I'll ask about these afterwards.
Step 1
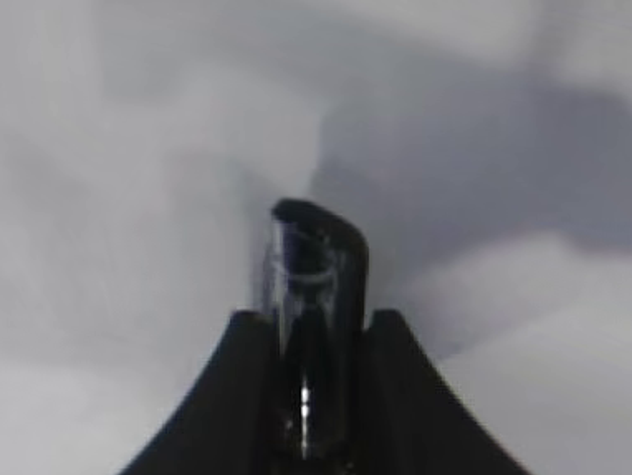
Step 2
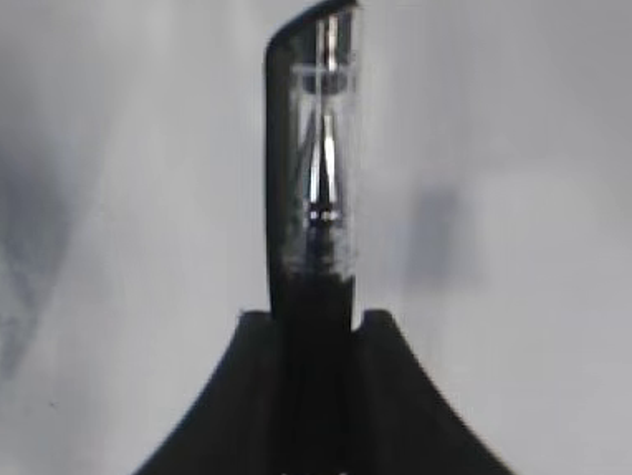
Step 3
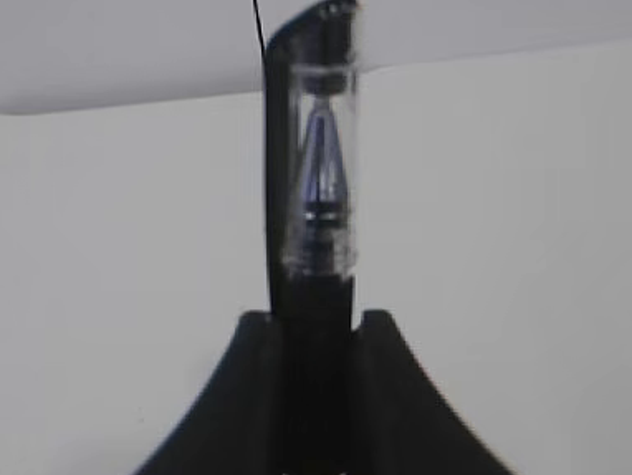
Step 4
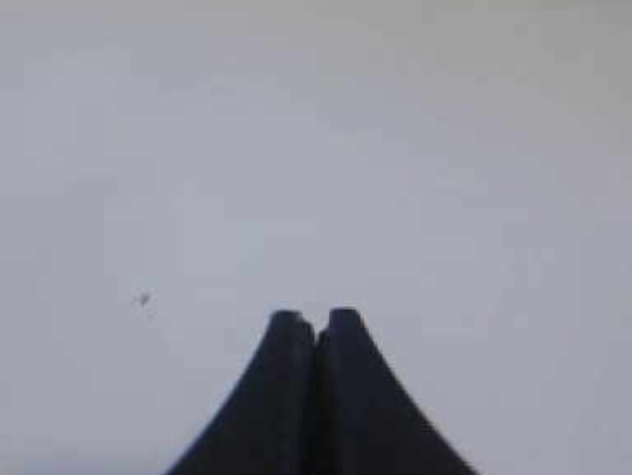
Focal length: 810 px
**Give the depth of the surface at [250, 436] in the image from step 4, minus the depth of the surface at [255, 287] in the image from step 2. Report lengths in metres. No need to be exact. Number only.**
-0.10

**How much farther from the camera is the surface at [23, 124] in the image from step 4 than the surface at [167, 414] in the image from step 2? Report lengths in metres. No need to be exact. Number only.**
0.23

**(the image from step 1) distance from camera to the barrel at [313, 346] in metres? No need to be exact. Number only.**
0.11

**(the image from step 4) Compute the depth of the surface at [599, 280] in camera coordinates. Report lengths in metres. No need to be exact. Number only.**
0.40

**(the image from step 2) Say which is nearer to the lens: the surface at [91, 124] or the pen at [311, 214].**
pen at [311, 214]

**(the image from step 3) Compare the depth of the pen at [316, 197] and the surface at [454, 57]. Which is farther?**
surface at [454, 57]

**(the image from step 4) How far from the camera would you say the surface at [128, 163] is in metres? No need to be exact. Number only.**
0.41

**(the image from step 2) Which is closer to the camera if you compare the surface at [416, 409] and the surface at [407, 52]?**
surface at [416, 409]

